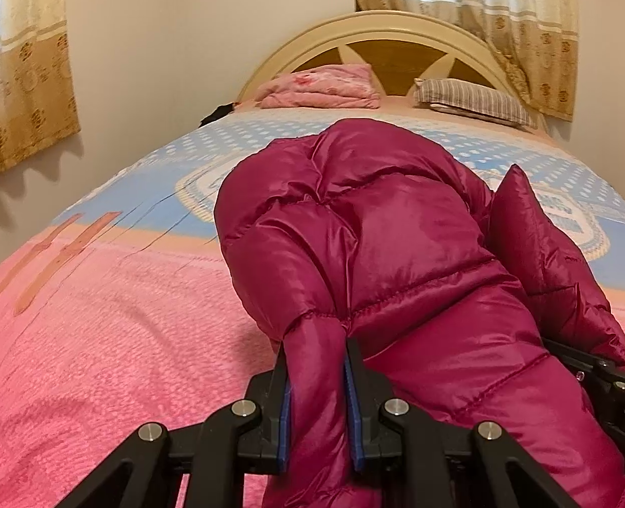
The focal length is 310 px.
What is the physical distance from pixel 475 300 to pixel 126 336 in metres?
0.299

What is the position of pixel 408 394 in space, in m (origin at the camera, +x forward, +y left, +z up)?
(0.095, -0.033, -0.048)

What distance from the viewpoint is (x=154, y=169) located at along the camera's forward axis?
0.672 meters

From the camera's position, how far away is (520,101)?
130.9 cm

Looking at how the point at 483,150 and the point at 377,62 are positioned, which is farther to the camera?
the point at 377,62

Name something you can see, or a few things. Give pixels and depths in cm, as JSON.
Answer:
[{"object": "headboard", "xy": [393, 42], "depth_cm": 136.4}, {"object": "pink folded blanket", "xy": [320, 85], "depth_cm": 123.1}, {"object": "striped pillow", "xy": [473, 100], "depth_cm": 119.3}, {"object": "bed", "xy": [77, 353], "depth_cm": 23.7}]

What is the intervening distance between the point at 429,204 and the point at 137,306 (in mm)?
300

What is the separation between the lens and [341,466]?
0.076 meters

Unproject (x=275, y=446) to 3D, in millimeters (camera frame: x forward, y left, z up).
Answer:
(64, 9, -46)

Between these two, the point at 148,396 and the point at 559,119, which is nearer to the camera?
the point at 148,396

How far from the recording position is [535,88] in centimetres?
121.4

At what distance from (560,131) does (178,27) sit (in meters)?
2.575

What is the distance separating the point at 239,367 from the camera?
0.238 m

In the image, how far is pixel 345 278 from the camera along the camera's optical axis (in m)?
0.121

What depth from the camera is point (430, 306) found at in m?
0.114

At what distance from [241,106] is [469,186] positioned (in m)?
1.683

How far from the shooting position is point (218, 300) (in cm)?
30.4

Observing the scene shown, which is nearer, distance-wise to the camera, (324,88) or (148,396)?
(148,396)
